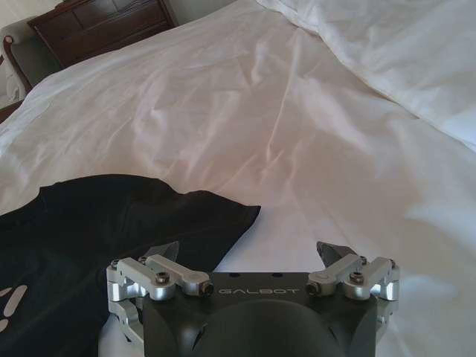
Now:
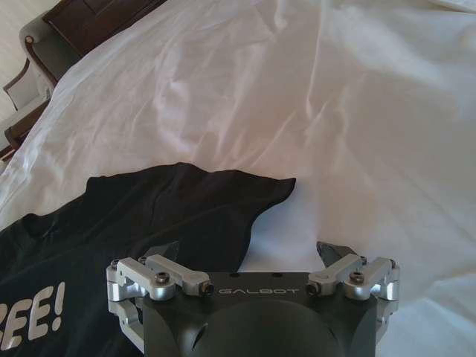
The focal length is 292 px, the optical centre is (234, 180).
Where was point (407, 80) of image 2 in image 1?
[345, 144]
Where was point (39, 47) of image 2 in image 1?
[17, 48]
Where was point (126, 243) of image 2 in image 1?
[87, 249]
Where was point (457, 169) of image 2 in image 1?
[367, 216]
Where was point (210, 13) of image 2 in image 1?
[197, 56]
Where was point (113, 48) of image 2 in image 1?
[98, 66]
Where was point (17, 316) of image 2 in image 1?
out of view
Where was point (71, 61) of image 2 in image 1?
[48, 68]
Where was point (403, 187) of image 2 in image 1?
[328, 224]
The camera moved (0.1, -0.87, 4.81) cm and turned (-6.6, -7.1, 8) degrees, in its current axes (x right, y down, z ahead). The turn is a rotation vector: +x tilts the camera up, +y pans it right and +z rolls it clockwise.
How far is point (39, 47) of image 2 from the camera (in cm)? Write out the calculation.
In image 1: (17, 48)
Lens distortion: small
With the camera's turn undone = (17, 48) rotated by (6.6, 7.1, -8) degrees = (42, 47)
Shift in x = 42 - 39 = 3 px, too small to triangulate
Estimated depth: about 248.5 cm
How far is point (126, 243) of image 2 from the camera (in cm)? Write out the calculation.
In image 1: (87, 249)
Lens distortion: small
With the camera's turn undone = (87, 249) rotated by (6.6, 7.1, -8) degrees = (140, 228)
Shift in y = 228 - 243 = -15 px
Pixels from centre = 228 - 180 = 48 px
Depth = (focal length * move down - pixels from centre * move ahead) / shift = (292 * (-0.87) - 48 * 4.81) / (-15) = (-254.04 - 230.88) / (-15) = -484.92 / (-15) = 32.3 cm
